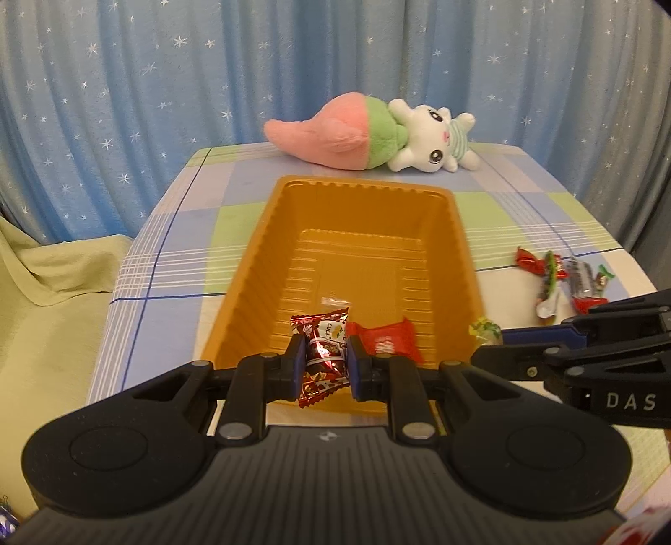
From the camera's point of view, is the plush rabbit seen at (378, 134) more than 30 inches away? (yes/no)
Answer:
no
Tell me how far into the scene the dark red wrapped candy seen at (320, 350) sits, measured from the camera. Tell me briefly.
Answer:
5.8 inches or so.
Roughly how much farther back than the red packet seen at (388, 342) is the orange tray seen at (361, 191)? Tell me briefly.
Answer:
4.1 inches.
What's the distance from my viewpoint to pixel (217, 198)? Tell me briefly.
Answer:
It's about 18.5 inches away.
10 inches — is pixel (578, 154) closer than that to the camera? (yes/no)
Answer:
no
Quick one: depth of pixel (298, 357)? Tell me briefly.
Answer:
4.9 inches, roughly.
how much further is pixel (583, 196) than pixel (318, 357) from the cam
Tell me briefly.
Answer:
Something like 31.2 inches.
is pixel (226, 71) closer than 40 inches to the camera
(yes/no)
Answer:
yes
